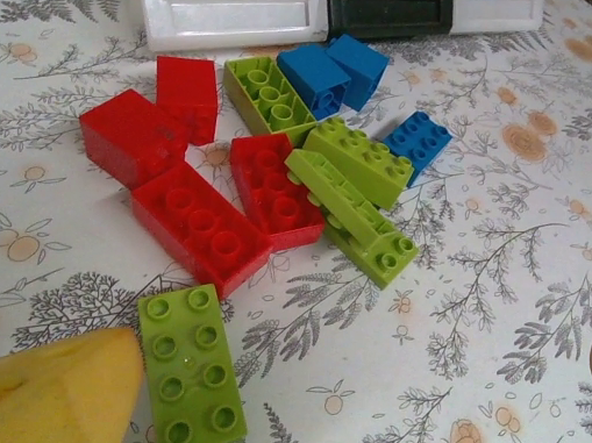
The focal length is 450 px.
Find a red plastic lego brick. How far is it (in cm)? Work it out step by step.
Position in the image: (193, 221)
Opposite edges: (149, 181), (250, 274)
Size in the image = √((250 - 149)² + (274 - 181)²) = 137 px
Physical size ≈ 6.6 cm
Distance from the camera = focal length × physical size / size in the image = 450 × 6.6 / 137 = 21.7 cm
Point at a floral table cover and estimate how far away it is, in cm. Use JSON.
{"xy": [568, 209], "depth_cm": 33.4}
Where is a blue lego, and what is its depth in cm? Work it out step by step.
Position in the image: (320, 81)
Opposite edges: (296, 48), (340, 107)
Size in the image = √((340 - 296)² + (107 - 48)²) = 74 px
Physical size ≈ 4.9 cm
Distance from the camera = focal length × physical size / size in the image = 450 × 4.9 / 74 = 29.8 cm
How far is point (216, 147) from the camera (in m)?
0.270
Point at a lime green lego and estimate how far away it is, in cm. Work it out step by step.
Position in the image: (265, 99)
Opposite edges: (243, 118), (290, 85)
Size in the image = √((290 - 243)² + (118 - 85)²) = 57 px
Physical size ≈ 3.7 cm
Distance from the camera = focal length × physical size / size in the image = 450 × 3.7 / 57 = 29.2 cm
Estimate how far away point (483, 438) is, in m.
0.214
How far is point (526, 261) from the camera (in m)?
0.291
